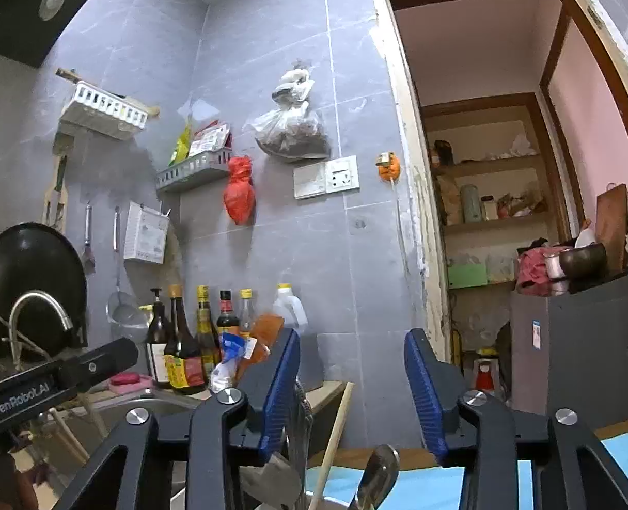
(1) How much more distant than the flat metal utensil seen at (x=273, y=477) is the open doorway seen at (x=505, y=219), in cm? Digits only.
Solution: 156.7
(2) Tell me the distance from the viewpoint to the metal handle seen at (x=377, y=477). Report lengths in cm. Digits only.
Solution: 10.6
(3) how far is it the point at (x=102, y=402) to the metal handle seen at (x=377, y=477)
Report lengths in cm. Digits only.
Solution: 74.2
